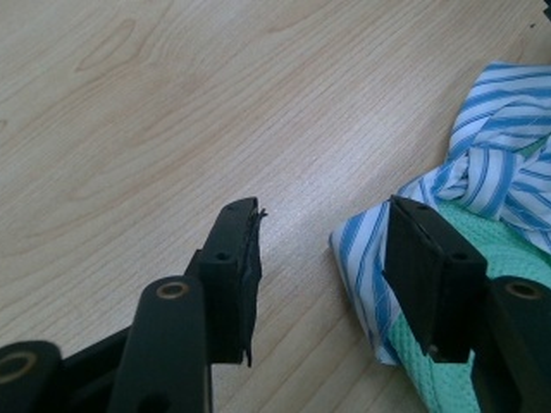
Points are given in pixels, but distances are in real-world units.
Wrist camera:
Prompt: How far are the spot at x=238, y=83 and the spot at x=278, y=85 from each other?
Response: 1.8 centimetres

Prompt: How far are the spot at x=357, y=26 and the spot at x=329, y=186 from each other?
Response: 8.3 centimetres

Prompt: How far are the spot at x=14, y=30 and the spot at x=400, y=74 from each other?
Response: 18.3 centimetres

Prompt: Tell me how far into the scene the spot at x=238, y=83 sits, measured from the camera.
Response: 17.1 centimetres

